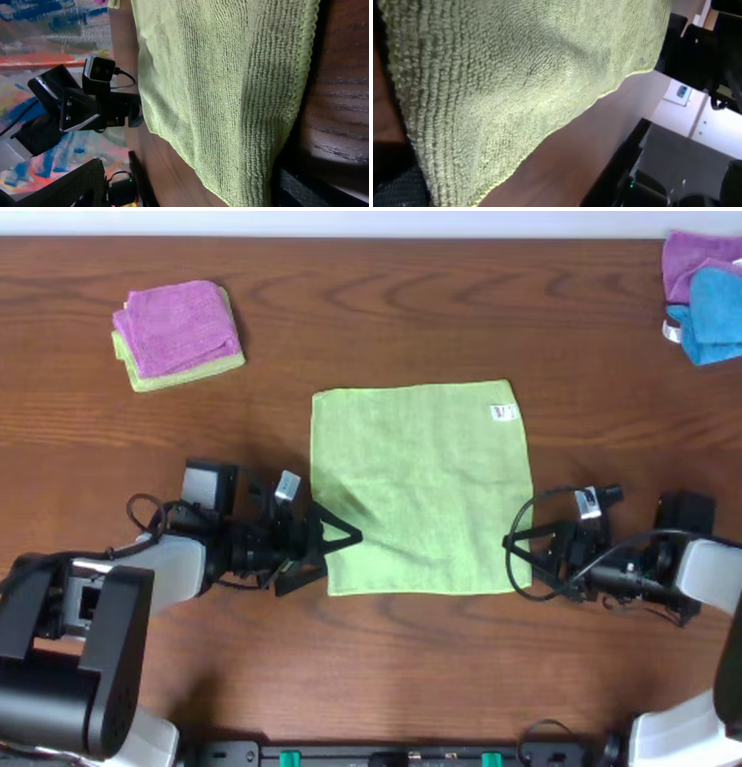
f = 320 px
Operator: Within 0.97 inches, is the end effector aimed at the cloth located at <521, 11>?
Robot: no
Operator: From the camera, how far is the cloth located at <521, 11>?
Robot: 4.4 inches
